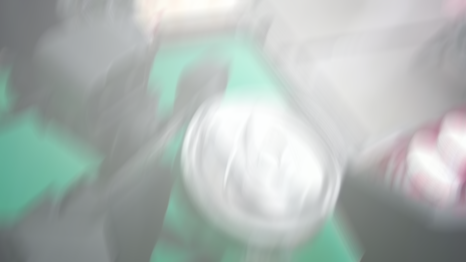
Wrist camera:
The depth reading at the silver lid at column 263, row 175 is 3 inches.
